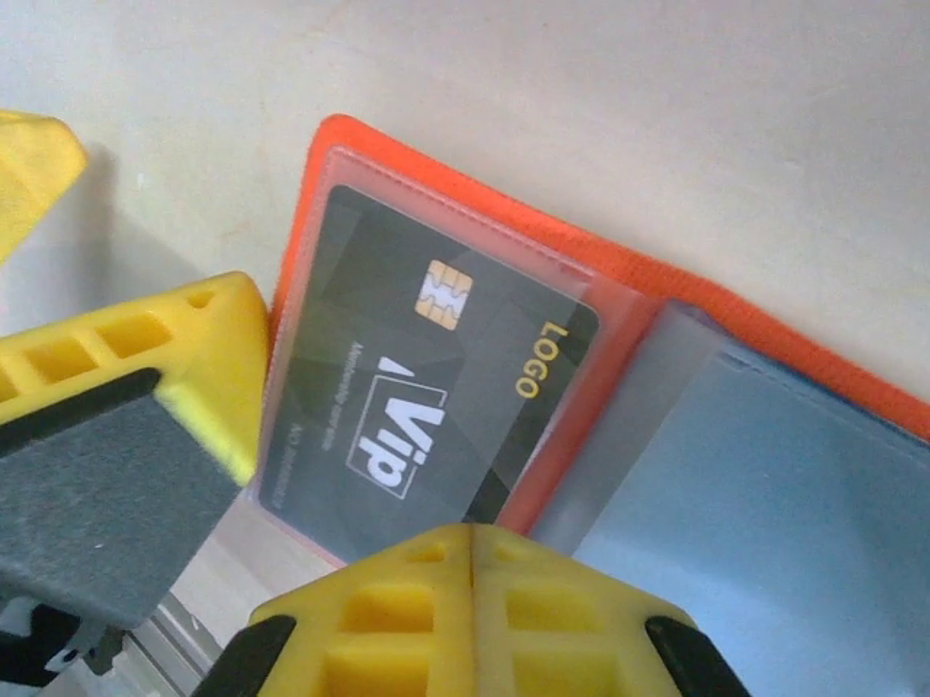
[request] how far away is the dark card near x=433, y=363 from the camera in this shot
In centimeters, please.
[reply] Approx. 11.1 centimeters
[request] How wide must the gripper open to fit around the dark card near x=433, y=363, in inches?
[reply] Approx. 2.2 inches
